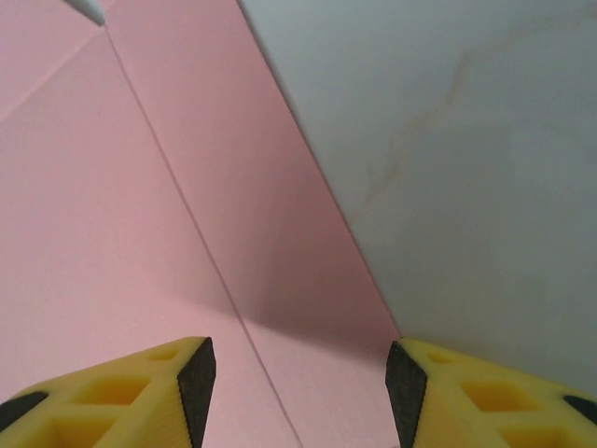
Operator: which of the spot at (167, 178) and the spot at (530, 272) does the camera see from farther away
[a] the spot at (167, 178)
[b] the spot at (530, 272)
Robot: [a] the spot at (167, 178)
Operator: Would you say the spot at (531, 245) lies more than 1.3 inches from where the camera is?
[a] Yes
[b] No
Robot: [a] Yes
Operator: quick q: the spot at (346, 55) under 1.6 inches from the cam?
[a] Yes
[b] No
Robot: [b] No
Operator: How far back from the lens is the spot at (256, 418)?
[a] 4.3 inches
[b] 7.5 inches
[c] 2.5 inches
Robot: [a] 4.3 inches
